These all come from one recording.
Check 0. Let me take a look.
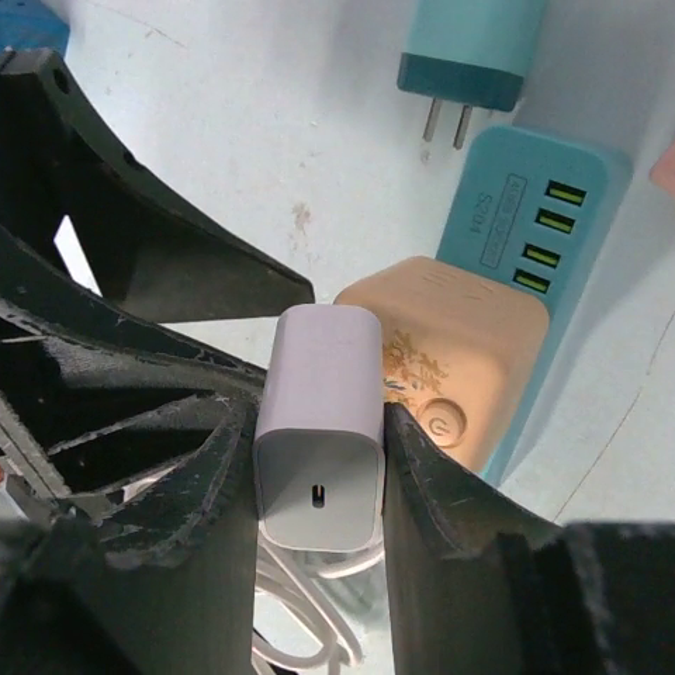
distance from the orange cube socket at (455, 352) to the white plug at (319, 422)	5.9 centimeters.
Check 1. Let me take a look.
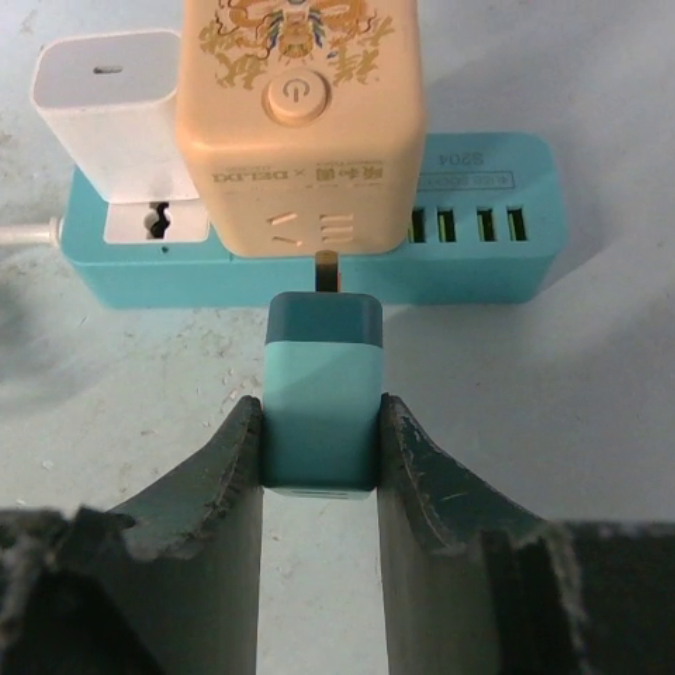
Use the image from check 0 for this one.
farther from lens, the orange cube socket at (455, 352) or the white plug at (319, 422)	The orange cube socket.
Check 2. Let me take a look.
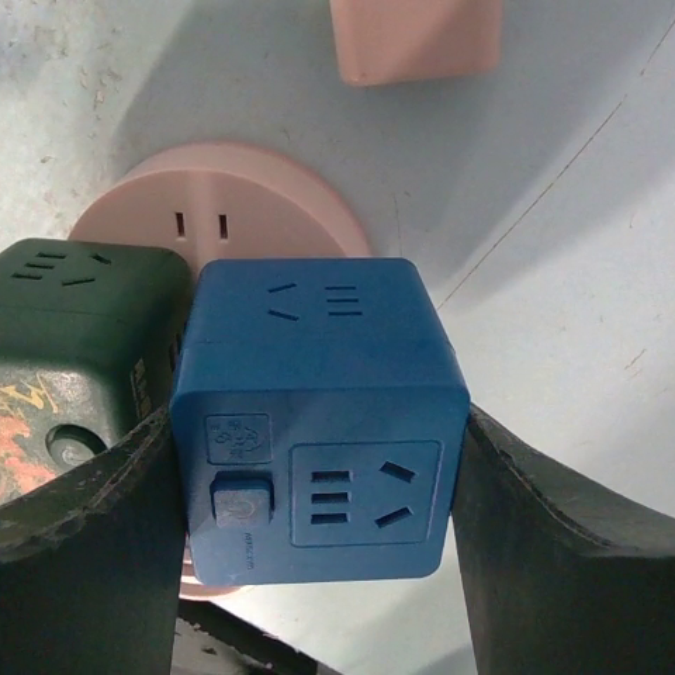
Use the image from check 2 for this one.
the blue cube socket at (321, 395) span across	5.7 centimeters.
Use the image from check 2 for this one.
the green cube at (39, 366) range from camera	13.0 centimeters.
